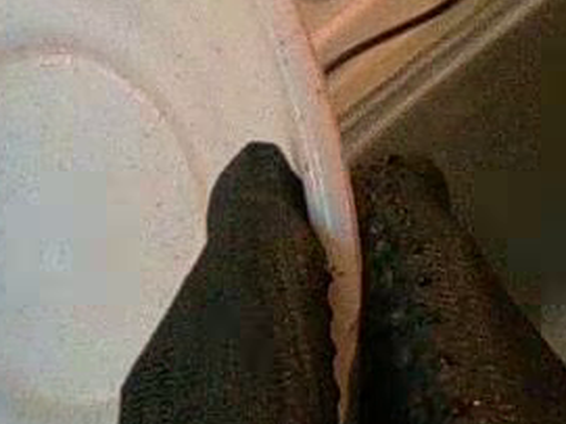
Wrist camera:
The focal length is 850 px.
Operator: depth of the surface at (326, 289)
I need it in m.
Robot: 0.076 m
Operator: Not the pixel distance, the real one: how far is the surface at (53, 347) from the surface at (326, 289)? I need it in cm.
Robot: 8.4 cm
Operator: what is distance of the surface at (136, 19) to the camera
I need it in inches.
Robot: 4.9 in
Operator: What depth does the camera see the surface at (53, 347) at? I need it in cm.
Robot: 14.6 cm
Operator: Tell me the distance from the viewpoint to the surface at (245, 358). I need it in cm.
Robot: 6.6 cm
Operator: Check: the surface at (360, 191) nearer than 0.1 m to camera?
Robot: yes
